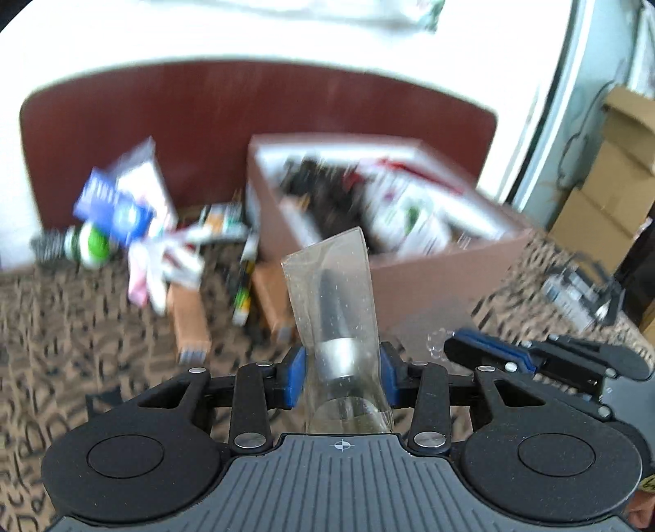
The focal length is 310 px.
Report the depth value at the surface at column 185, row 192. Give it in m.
Roughly 0.384m.

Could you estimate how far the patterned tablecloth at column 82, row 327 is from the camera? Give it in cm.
Roughly 24.2cm.

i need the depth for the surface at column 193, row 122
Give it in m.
Roughly 0.325m.

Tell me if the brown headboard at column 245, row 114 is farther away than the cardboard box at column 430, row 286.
Yes.

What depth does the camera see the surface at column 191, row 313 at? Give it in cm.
Roughly 26.6cm.

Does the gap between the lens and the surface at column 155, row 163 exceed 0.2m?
Yes.

